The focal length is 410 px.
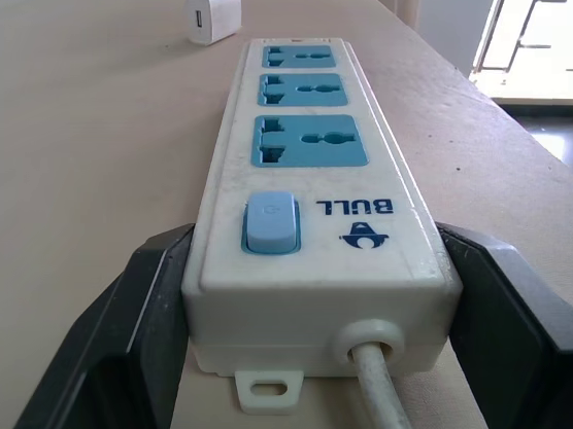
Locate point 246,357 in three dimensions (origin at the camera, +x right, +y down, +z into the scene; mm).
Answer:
(-9, 33, 93)

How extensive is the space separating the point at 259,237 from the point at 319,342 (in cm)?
2.7

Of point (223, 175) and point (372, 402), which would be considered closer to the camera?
point (372, 402)

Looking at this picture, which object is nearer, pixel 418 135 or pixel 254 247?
pixel 254 247

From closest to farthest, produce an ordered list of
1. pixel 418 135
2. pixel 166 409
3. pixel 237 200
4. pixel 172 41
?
pixel 166 409 → pixel 237 200 → pixel 418 135 → pixel 172 41

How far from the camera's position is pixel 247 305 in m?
0.083

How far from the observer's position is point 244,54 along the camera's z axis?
0.201 metres

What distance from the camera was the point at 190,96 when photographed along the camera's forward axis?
0.238 meters

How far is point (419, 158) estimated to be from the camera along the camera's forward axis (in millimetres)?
190

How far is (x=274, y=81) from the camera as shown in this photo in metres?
0.173

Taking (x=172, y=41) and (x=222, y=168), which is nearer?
(x=222, y=168)

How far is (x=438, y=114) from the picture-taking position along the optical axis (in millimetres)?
228

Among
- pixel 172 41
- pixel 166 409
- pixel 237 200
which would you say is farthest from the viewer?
pixel 172 41

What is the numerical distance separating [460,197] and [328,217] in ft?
0.309

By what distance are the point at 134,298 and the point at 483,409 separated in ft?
0.213

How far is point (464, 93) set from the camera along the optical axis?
25.4cm

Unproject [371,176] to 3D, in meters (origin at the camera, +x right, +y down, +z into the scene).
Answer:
(0.022, -0.010, 0.108)

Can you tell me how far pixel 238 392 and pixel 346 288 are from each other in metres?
0.037

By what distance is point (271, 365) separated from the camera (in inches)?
3.73

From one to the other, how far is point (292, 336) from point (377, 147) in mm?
63

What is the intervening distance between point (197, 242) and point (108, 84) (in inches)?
7.91

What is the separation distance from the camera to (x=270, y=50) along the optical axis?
205 millimetres

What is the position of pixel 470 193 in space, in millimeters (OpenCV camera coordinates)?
(75, -8, 168)
